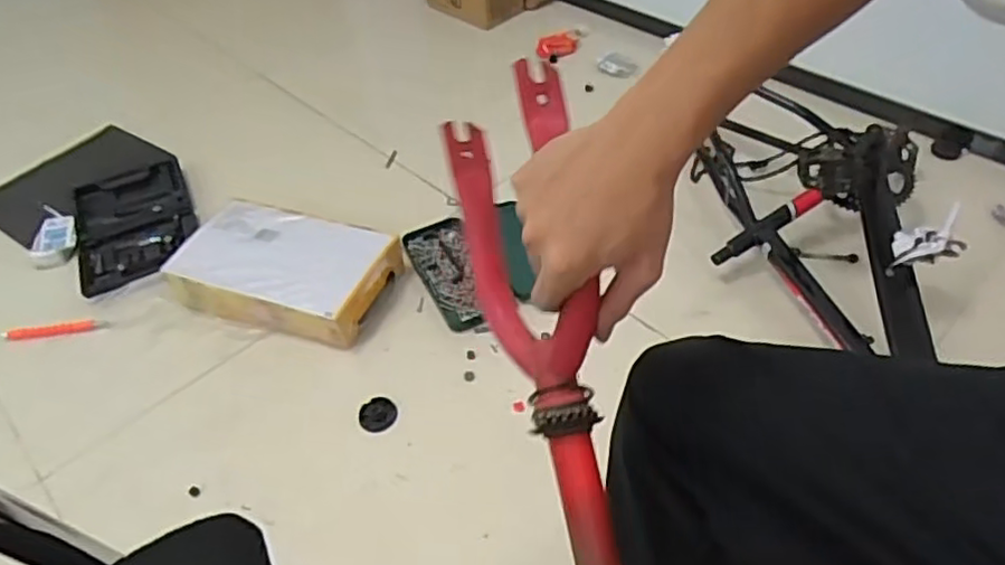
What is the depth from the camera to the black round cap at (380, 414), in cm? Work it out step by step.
Opposite edges: (357, 415), (398, 415)
True size parallel to the image plane ≈ 6.0 cm
Size in pixels = 398 − 357 = 41 px
Focal length ≈ 700 px
Depth = focal length × true size / size in pixels = 700 × 6.0 / 41 = 102.4 cm
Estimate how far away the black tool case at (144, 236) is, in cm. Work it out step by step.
Opposite edges: (77, 258), (198, 219)
True size parallel to the image plane ≈ 24.3 cm
Size in pixels = √((198 − 77)² + (258 − 219)²) = 127 px
Depth = focal length × true size / size in pixels = 700 × 24.3 / 127 = 133.9 cm
